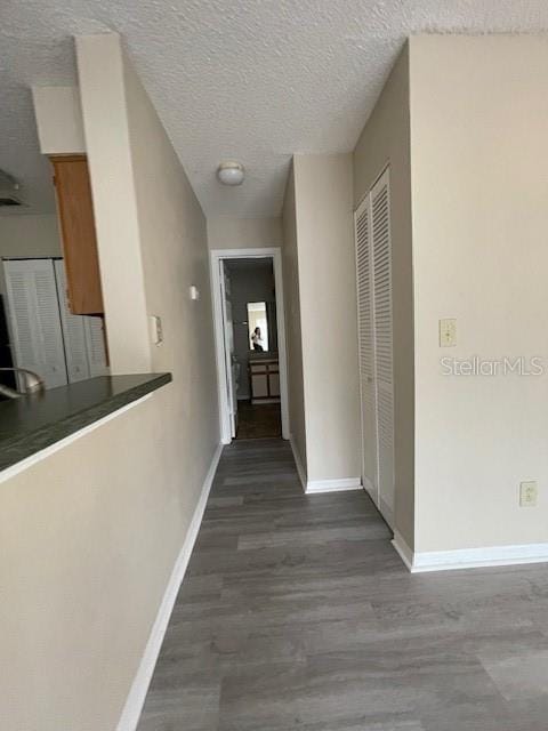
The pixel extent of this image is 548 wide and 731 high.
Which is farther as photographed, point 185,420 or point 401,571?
point 185,420

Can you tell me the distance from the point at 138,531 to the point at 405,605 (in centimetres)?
119

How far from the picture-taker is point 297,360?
8.80 ft

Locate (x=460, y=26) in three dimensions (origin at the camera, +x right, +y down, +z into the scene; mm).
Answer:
(774, -1403, 1352)

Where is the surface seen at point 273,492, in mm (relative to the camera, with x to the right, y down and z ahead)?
(-4, 976, 2500)

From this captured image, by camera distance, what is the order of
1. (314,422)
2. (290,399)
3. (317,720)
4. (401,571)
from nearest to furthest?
(317,720) → (401,571) → (314,422) → (290,399)

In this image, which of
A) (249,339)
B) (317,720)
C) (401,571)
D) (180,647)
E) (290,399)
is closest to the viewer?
(317,720)

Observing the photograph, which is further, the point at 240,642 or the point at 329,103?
the point at 329,103

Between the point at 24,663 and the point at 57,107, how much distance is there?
6.46 feet

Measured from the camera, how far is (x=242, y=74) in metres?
1.48

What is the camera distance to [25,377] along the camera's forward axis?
1194 millimetres

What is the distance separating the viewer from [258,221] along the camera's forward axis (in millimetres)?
3426

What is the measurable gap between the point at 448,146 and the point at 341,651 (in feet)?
6.96

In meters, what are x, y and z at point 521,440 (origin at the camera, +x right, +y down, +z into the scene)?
(1.20, 0.36, 1.58)

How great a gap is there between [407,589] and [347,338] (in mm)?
1503

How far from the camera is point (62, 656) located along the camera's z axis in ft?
2.46

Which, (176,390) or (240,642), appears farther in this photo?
(176,390)

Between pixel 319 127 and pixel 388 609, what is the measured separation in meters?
2.53

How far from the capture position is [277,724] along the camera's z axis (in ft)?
3.38

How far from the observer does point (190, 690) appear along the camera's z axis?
114 cm

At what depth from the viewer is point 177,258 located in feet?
6.74

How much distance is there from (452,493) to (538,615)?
526mm

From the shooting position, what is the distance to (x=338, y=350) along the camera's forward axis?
93.3 inches
